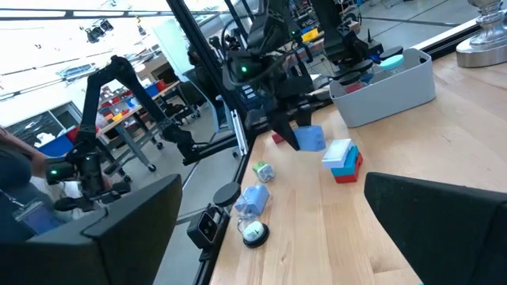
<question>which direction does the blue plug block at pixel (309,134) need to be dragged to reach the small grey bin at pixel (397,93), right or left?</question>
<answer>Right.</answer>
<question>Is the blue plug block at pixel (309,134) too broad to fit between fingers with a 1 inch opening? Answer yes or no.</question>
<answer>Yes.</answer>
